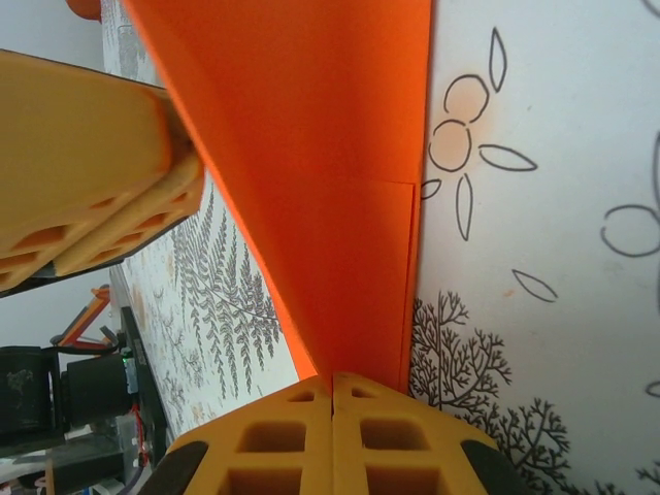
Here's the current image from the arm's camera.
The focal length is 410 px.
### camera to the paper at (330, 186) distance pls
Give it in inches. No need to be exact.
approximately 3 inches

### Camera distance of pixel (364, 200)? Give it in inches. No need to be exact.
approximately 3 inches

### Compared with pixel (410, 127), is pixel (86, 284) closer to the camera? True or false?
false

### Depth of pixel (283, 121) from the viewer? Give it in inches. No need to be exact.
approximately 3 inches

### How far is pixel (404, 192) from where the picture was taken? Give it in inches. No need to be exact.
approximately 3 inches

